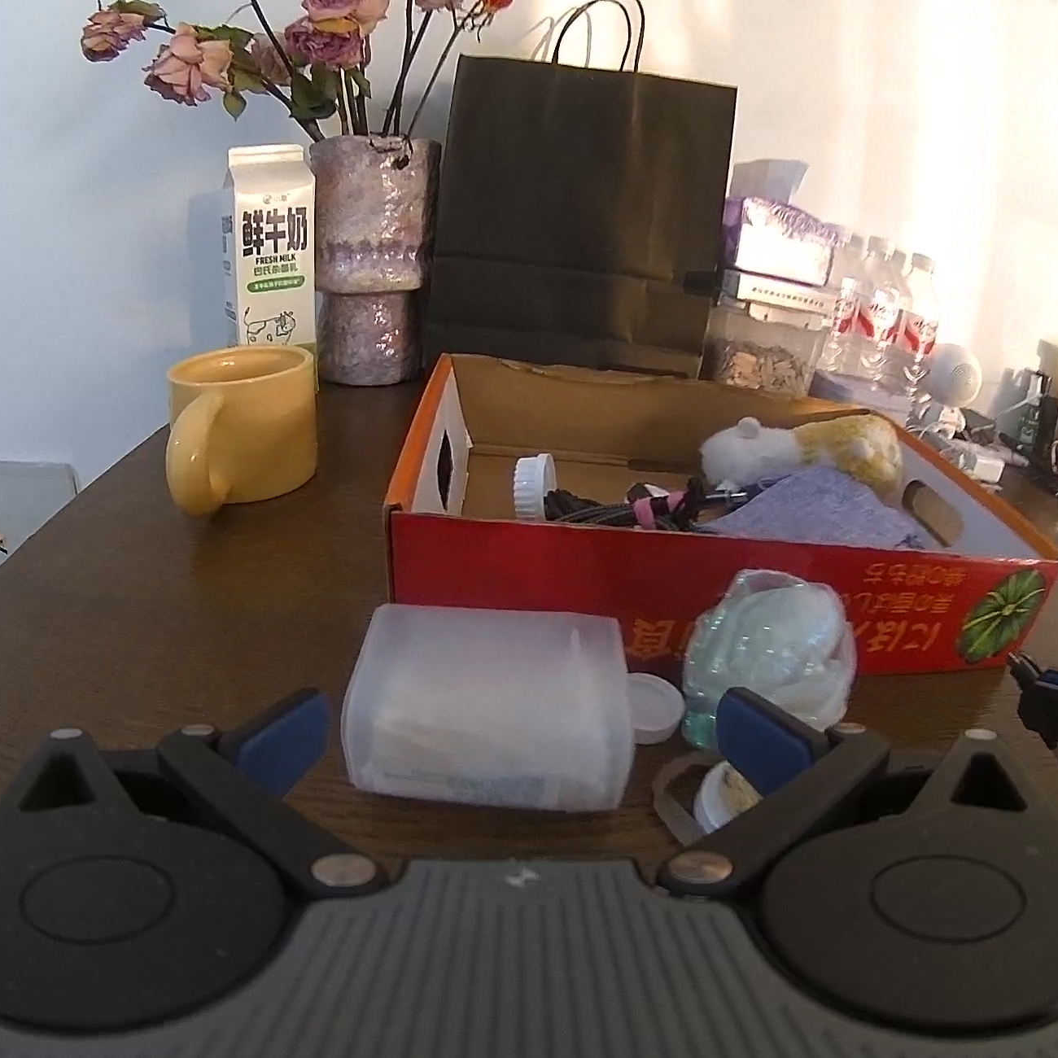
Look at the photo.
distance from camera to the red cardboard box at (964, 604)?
about 8.8 inches

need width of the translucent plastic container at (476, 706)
about 3.2 inches

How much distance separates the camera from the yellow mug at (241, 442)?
about 12.4 inches

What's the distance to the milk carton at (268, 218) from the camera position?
about 16.5 inches

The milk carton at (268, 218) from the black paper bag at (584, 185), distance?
about 10.7 inches

